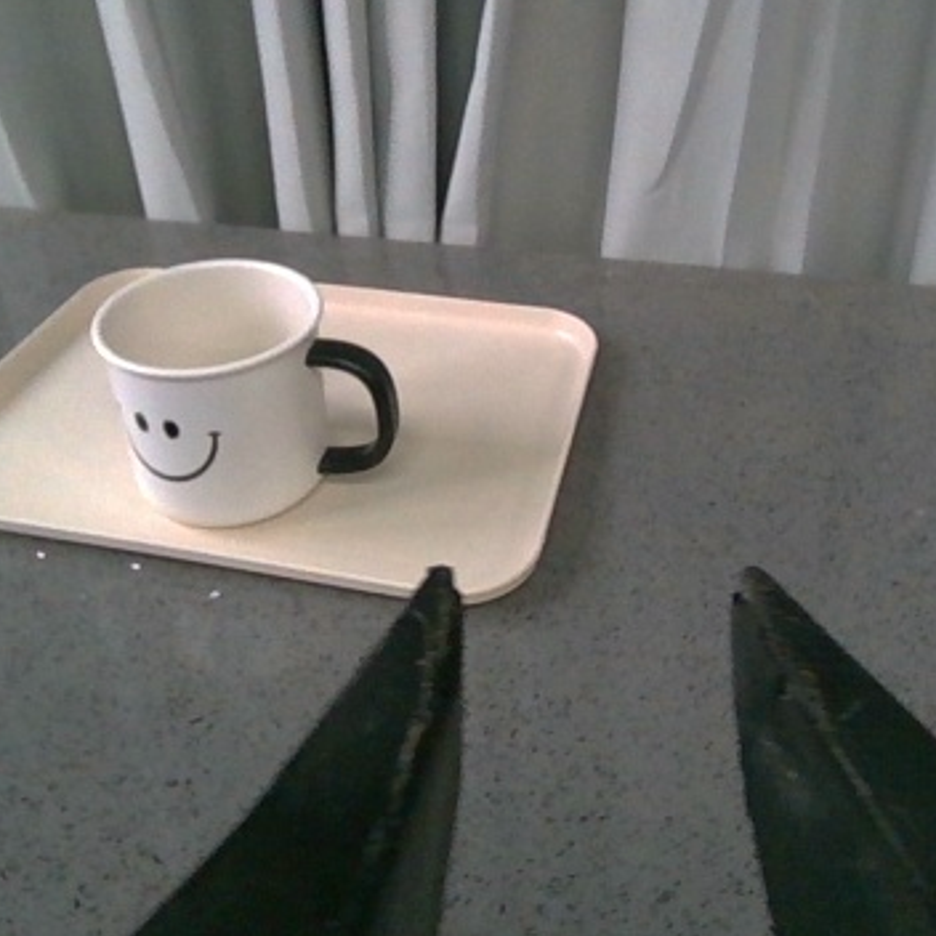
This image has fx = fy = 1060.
the mug width, estimated - 0.100 meters
camera depth of the mug - 0.433 meters
the mug @ (219, 453) distance from the plate @ (27, 456) - 0.137 meters
